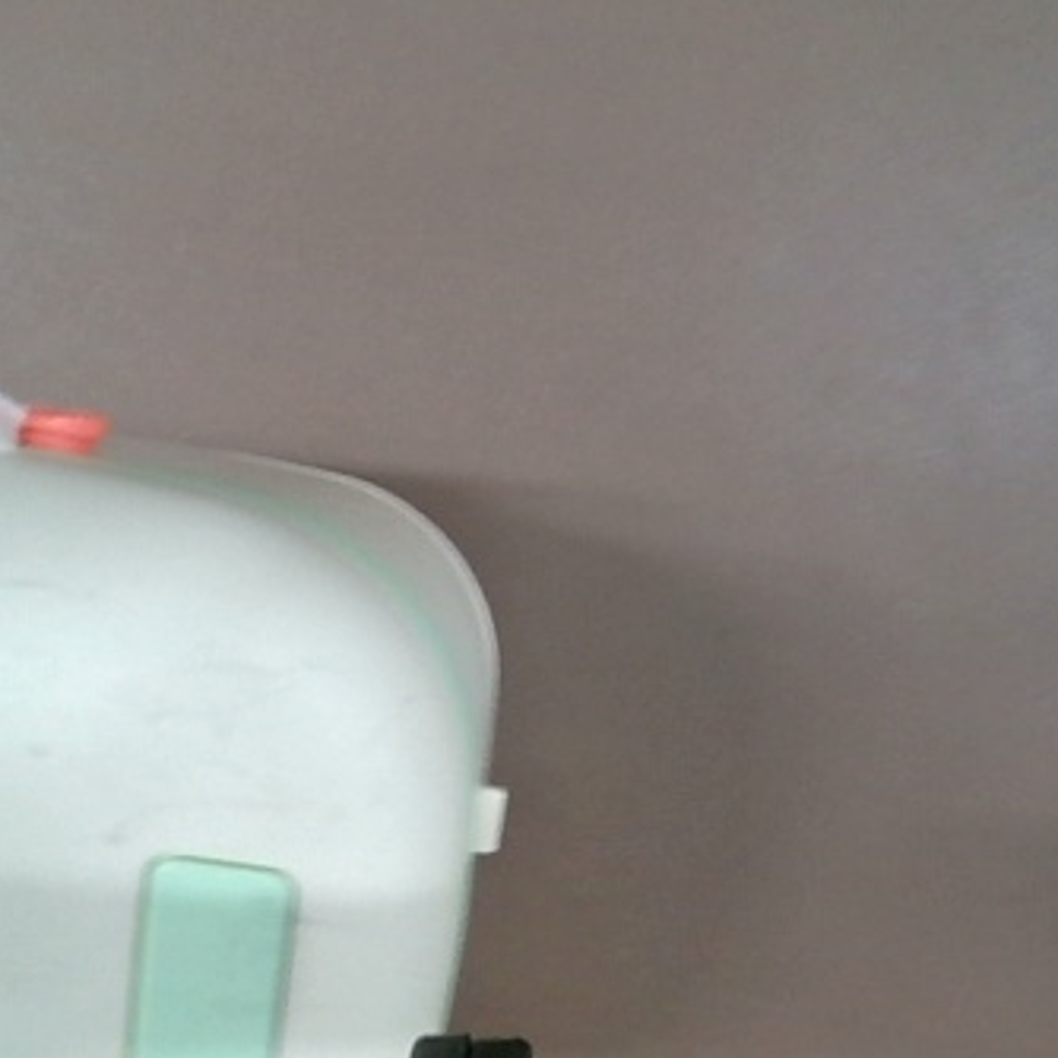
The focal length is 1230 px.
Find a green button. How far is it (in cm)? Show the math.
Location: (216, 980)
Edge pixels: (135, 969), (286, 987)
Size in pixels = √((286 − 135)² + (987 − 969)²) = 152 px
Physical size ≈ 2.6 cm
Distance = focal length × physical size ÷ size in pixels = 1230 × 2.6 ÷ 152 = 21.0 cm
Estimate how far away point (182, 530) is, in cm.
20.1
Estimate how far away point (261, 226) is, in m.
0.364
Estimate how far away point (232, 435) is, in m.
0.375
